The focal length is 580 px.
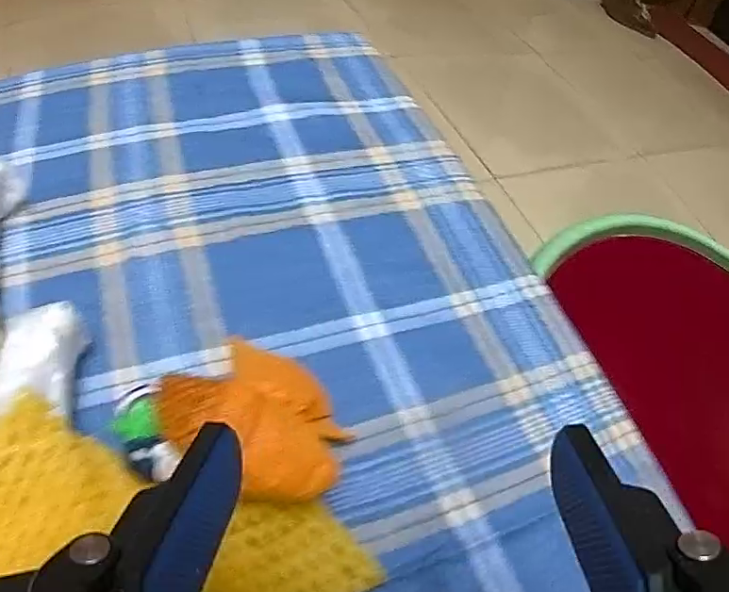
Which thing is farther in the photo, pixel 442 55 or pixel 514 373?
pixel 442 55

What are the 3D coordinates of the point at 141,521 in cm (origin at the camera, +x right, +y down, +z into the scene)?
(-3.6, 3.6, 8.2)

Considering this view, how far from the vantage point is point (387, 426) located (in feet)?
0.729

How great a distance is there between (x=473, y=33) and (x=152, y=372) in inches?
66.83

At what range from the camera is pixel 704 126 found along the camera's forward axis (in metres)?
1.598

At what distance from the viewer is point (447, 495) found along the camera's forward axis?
208 mm

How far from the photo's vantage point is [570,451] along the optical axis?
0.104 metres

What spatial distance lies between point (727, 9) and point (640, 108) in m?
1.397

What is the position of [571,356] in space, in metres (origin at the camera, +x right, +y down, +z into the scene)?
(0.095, 0.029, 0.256)

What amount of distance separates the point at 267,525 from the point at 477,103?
1.374 m

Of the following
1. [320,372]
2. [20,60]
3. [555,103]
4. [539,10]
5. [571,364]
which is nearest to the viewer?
[320,372]

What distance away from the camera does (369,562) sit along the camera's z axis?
17.8 cm

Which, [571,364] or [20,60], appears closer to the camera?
[571,364]

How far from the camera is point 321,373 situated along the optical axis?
232mm

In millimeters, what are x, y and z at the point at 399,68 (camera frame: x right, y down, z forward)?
(85, -591, 1426)

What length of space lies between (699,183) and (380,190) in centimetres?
142.9

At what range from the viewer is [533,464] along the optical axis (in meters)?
0.221

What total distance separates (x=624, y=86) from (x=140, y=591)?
192.0 centimetres

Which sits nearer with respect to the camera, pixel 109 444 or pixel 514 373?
pixel 109 444

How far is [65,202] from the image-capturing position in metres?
0.263

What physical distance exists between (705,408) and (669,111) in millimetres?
1544

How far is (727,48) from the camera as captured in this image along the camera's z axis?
7.209ft

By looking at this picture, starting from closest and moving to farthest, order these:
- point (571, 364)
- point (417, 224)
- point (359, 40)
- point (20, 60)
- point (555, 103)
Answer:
point (571, 364)
point (417, 224)
point (359, 40)
point (20, 60)
point (555, 103)
